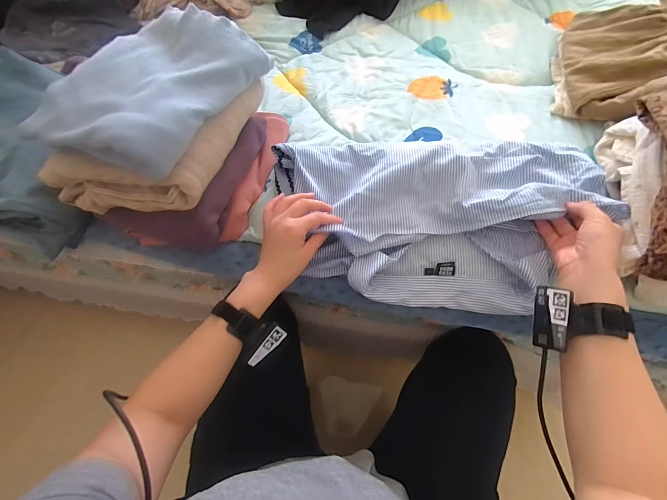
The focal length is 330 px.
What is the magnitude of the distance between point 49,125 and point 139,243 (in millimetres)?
204

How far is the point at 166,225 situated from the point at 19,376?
104.9cm

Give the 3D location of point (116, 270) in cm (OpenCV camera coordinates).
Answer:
(-44.9, 4.2, 67.4)

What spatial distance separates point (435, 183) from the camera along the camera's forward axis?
495 millimetres

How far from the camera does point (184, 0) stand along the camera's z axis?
75.9 centimetres

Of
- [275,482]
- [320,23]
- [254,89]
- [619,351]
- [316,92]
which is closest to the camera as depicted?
[275,482]

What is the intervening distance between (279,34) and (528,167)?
0.613 meters

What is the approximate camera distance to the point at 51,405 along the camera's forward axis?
1158 millimetres

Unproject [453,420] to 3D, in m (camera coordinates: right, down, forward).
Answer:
(0.212, 0.301, 0.575)

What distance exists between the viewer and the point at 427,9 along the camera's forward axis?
78.2cm

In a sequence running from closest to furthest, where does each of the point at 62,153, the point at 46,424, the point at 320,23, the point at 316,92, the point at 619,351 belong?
1. the point at 619,351
2. the point at 62,153
3. the point at 316,92
4. the point at 320,23
5. the point at 46,424

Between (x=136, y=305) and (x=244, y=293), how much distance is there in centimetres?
57.1

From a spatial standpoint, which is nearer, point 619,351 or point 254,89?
point 619,351

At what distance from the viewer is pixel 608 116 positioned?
1.881 feet

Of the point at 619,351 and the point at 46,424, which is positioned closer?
the point at 619,351

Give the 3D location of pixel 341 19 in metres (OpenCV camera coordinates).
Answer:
(0.018, -0.546, 0.771)

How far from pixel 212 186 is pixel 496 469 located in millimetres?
631

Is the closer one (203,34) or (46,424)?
(203,34)

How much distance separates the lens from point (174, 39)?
45.3 centimetres

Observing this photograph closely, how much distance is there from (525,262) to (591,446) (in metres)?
0.224

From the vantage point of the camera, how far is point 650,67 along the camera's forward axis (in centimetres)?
56.2

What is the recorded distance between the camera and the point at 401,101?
644 mm

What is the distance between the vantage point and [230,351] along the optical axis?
0.420 m
